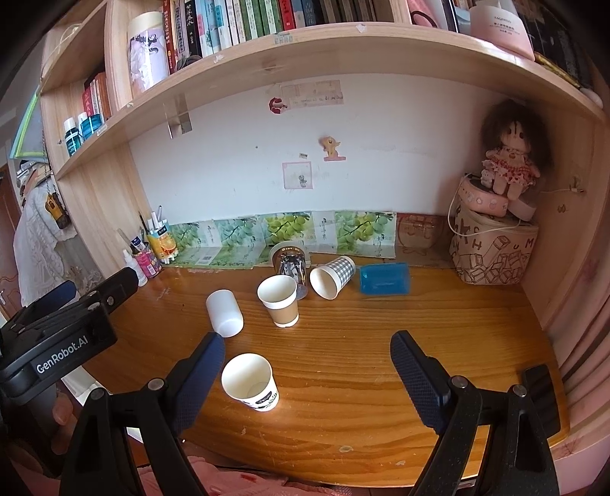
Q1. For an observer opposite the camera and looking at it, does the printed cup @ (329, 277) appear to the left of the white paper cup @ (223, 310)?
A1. yes

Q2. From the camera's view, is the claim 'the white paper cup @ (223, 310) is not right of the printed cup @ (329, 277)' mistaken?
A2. no

